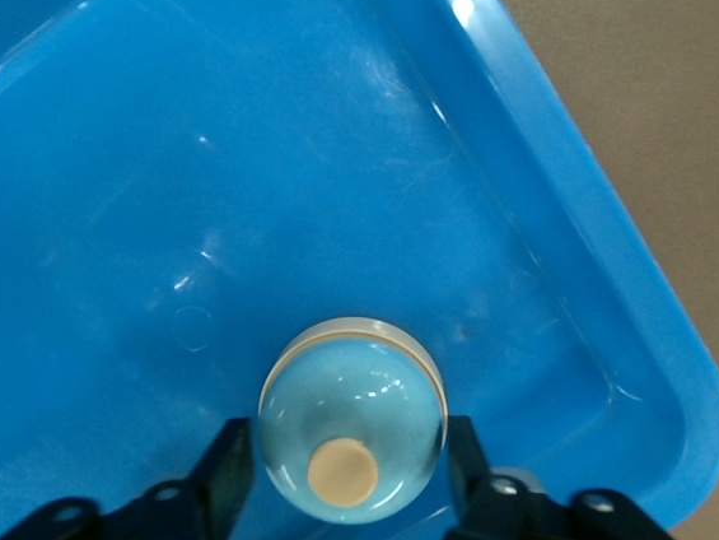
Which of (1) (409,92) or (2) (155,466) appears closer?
(1) (409,92)

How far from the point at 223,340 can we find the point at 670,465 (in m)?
0.152

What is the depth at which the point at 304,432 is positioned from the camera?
0.462 feet

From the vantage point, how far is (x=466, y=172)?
0.163 meters

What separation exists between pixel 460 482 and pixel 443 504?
2.39 inches

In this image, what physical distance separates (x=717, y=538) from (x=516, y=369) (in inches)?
4.21

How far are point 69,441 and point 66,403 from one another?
1.5cm

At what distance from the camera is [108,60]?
0.164m

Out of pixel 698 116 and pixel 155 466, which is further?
pixel 155 466

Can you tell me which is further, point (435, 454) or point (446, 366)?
point (446, 366)

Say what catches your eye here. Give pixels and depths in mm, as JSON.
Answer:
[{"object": "pale blue dome-shaped bell", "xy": [353, 415], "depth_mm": 139}]

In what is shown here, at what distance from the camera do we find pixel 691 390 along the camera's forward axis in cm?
14.2

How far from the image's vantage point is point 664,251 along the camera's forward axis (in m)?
0.167

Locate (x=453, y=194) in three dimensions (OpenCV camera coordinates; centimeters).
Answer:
(3.2, -2.5, 16.4)

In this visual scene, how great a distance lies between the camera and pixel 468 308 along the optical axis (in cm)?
17.1

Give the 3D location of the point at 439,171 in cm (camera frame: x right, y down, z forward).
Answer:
(2.7, -3.3, 16.3)

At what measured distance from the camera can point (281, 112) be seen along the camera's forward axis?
163mm

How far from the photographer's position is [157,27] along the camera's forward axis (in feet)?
0.528
